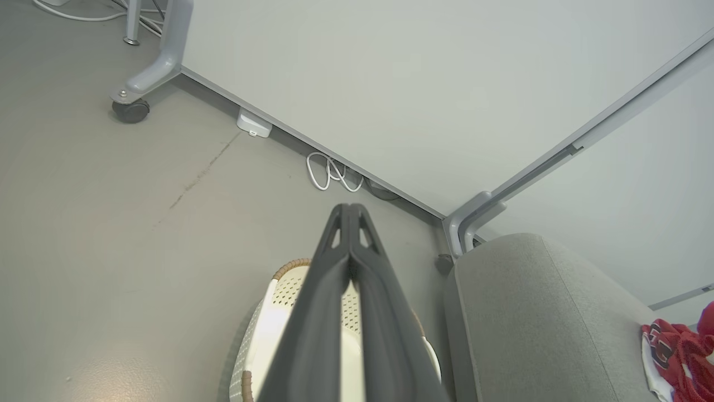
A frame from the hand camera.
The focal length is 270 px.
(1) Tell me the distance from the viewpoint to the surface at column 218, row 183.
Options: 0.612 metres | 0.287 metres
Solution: 0.612 metres
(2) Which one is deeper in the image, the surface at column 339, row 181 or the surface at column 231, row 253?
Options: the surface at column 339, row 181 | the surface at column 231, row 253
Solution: the surface at column 339, row 181
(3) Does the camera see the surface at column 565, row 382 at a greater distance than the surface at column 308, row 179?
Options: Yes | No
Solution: No
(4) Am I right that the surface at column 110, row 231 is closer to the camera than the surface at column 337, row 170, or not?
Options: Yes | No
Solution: Yes
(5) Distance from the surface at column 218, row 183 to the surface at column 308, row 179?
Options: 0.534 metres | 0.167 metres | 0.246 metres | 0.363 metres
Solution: 0.246 metres
